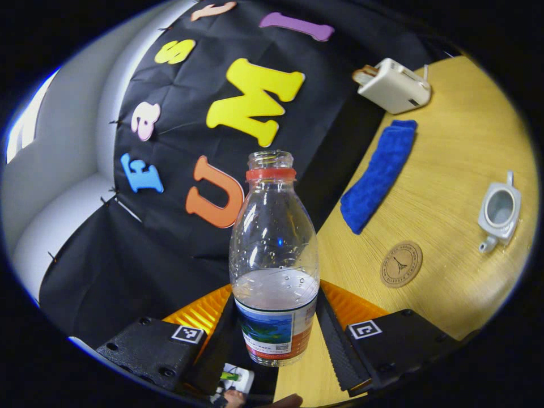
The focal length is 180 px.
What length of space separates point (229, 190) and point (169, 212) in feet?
1.26

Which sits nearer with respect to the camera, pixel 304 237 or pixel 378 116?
pixel 304 237

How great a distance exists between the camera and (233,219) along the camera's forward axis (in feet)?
2.23

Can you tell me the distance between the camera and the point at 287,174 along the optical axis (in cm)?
9.6

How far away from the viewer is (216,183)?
25.74 inches

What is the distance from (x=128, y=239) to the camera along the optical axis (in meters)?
0.71

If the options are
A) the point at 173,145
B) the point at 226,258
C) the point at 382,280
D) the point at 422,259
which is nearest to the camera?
the point at 422,259

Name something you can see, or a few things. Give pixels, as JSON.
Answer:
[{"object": "uncapped water bottle", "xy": [273, 255]}]

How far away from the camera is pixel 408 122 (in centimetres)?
31.8

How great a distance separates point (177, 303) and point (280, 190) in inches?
31.15

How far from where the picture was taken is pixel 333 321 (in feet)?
0.24

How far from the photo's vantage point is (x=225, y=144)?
0.59 m

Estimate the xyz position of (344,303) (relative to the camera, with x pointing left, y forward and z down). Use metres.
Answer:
(-0.046, 0.091, 0.072)

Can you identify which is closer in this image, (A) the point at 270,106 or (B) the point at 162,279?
(A) the point at 270,106

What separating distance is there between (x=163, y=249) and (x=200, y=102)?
2.517ft

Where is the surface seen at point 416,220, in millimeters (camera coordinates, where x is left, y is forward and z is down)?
(-247, 234, 32)

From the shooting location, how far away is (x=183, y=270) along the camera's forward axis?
0.70 metres

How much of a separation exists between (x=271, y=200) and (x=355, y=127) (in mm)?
550
